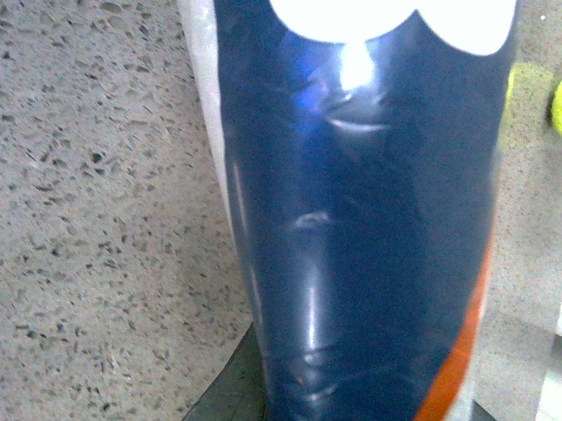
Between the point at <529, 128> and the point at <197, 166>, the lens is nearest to the point at <197, 166>.
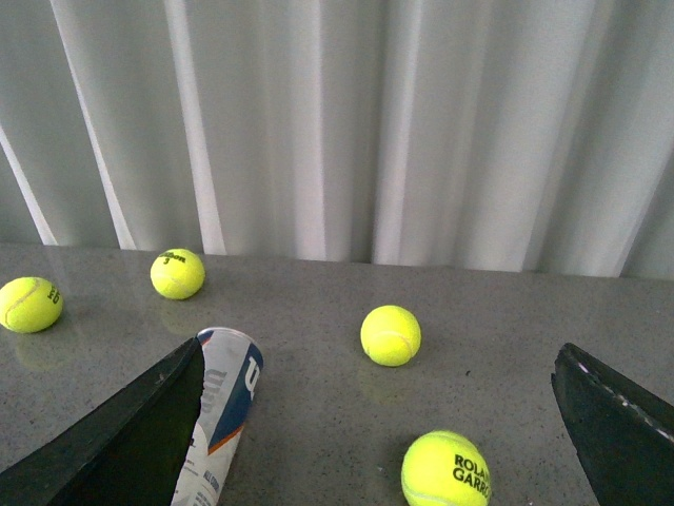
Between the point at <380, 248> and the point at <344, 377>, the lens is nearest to the point at <344, 377>.
